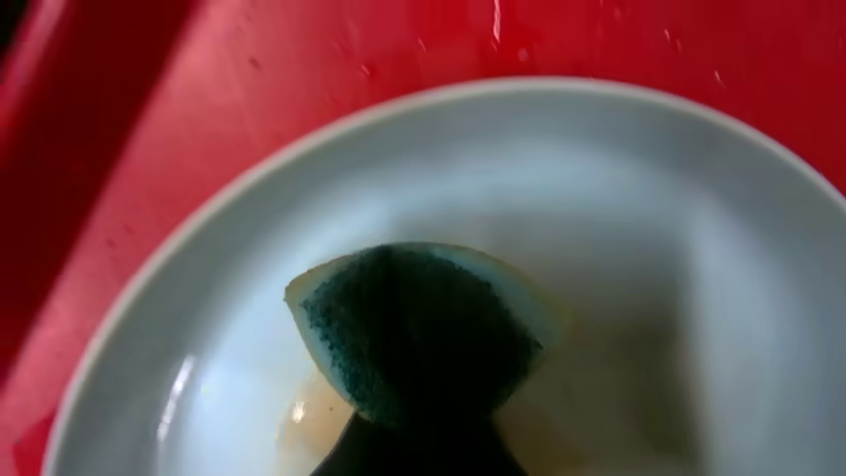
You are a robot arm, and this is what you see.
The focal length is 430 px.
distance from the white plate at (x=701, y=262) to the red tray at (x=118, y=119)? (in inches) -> 5.1 inches.
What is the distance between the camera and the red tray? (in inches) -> 3.3 inches.
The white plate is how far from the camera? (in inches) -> 4.0 inches.
